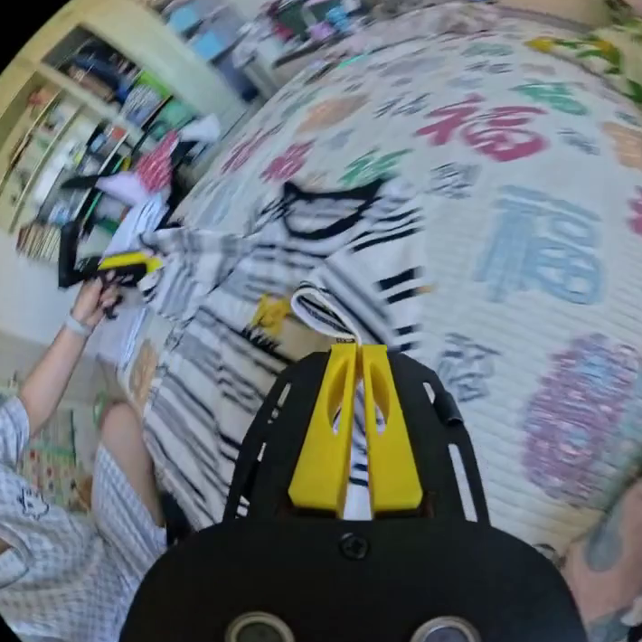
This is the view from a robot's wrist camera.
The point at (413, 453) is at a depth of 6.2 centimeters.
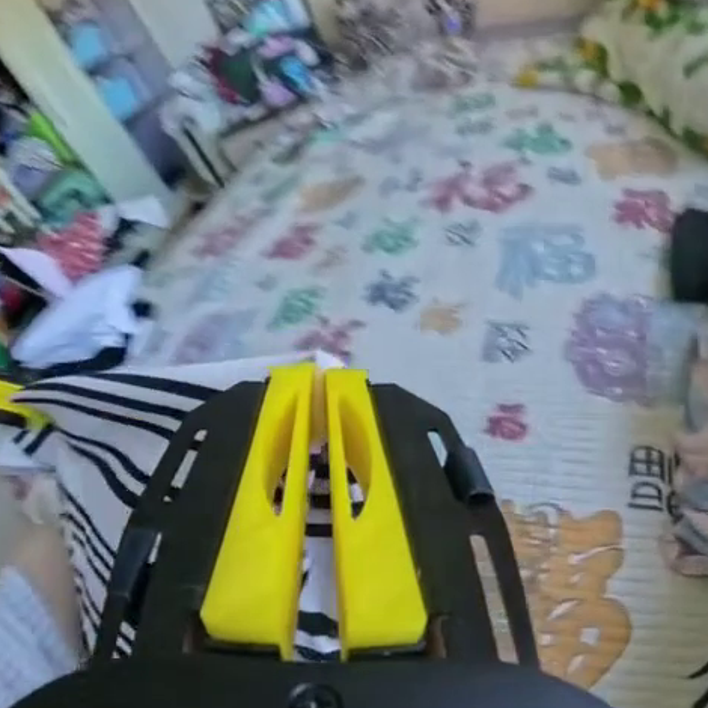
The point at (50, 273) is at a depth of 108.4 centimeters.
